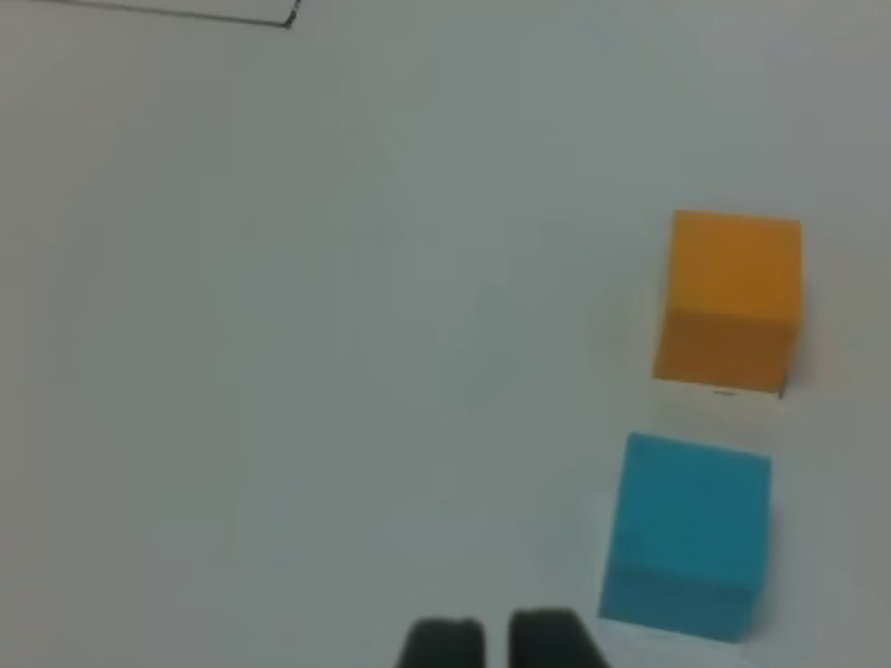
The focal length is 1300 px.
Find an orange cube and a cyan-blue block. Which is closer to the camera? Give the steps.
Orange cube: at (732, 316), depth ≈ 39.3 cm
Cyan-blue block: at (688, 548), depth ≈ 35.0 cm
Compare the depths: 35.0 < 39.3
Answer: cyan-blue block
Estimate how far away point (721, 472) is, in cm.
36.2
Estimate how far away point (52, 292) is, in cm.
44.5
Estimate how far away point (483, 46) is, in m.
0.515
